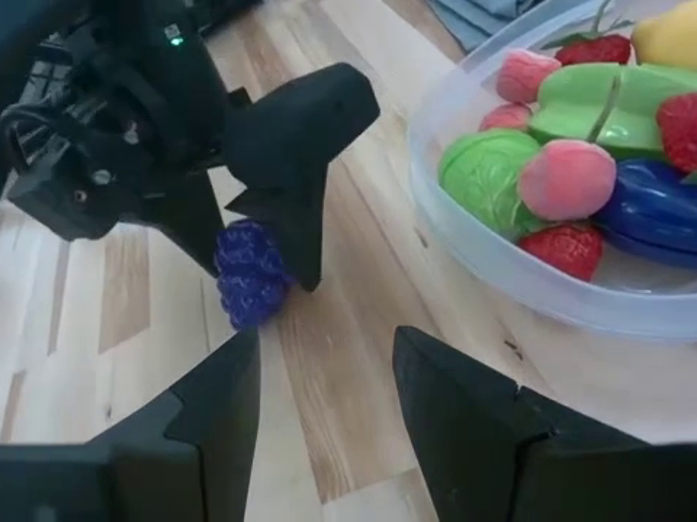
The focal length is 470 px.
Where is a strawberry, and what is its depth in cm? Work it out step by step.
Pixel: (567, 245)
Endpoints: (540, 231), (598, 260)
Span in the image = √((598 - 540)² + (260 - 231)²) = 65 px
True span ≈ 2.4 cm
Distance from the camera = focal length × true span / span in the image = 470 × 2.4 / 65 = 17.4 cm
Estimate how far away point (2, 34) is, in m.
0.14
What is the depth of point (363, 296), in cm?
25.2
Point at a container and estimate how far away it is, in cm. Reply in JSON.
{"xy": [648, 299], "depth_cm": 13.9}
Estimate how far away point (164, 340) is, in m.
0.31
